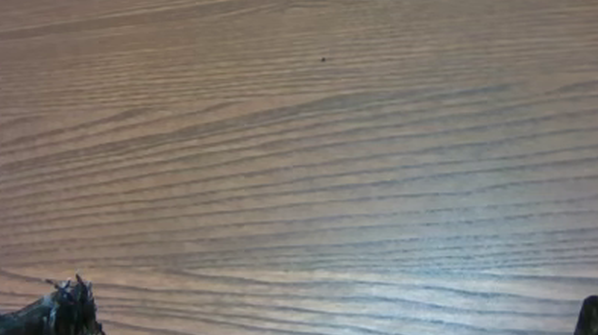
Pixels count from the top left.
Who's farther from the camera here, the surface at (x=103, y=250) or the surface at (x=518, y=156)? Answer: The surface at (x=103, y=250) is deeper.
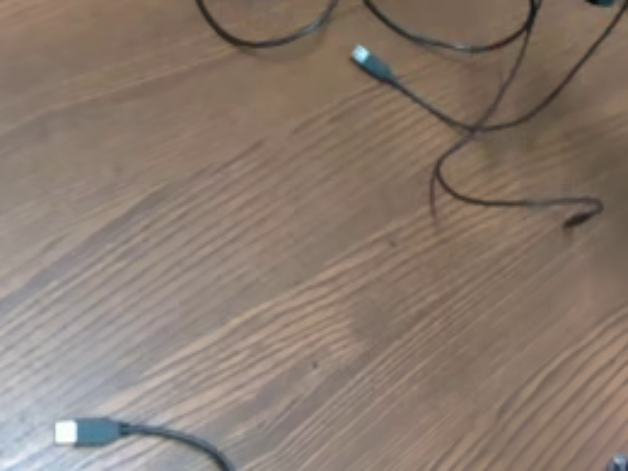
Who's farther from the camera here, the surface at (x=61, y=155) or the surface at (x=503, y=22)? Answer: The surface at (x=503, y=22) is deeper.
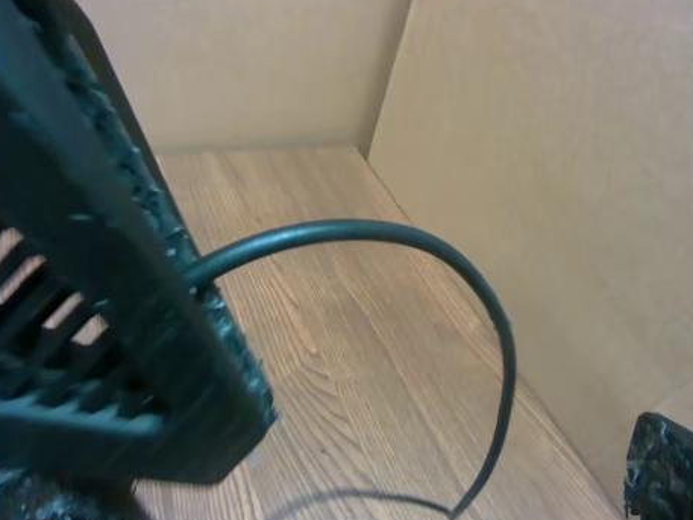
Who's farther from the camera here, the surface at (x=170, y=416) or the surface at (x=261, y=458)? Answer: The surface at (x=261, y=458) is deeper.
